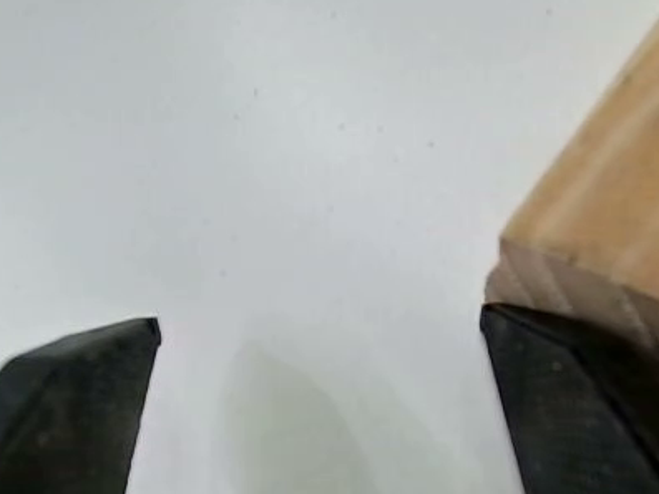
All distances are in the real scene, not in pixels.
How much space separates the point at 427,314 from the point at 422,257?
0.049ft

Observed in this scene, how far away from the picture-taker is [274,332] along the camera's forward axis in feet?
0.392

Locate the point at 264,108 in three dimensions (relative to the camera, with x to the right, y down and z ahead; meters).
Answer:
(-0.021, -0.044, 0.165)

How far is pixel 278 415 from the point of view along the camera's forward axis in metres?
0.108

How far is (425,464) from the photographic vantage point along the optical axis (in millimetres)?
95

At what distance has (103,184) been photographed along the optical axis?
16.8 centimetres

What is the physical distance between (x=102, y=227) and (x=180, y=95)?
0.058m

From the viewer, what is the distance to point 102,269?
14.6cm

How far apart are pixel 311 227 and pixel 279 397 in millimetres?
47

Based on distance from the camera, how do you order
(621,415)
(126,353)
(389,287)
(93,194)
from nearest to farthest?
(621,415), (126,353), (389,287), (93,194)

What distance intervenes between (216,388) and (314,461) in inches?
1.17

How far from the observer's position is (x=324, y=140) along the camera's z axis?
15.1 centimetres

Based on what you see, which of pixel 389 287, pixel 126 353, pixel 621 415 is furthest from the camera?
pixel 389 287

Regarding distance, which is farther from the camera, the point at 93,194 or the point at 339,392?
the point at 93,194

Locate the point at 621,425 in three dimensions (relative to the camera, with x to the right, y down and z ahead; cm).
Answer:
(3.3, 2.1, 5.9)

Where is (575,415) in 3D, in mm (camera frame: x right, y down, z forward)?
(32, 22, 66)

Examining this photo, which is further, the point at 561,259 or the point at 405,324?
the point at 405,324

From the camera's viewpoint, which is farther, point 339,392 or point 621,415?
point 339,392

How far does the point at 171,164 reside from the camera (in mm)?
165

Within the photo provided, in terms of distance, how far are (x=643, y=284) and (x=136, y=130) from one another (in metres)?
0.161

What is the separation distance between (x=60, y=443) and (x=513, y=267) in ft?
0.232

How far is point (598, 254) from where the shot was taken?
7.7 centimetres

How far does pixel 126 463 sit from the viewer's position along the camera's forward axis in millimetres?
78
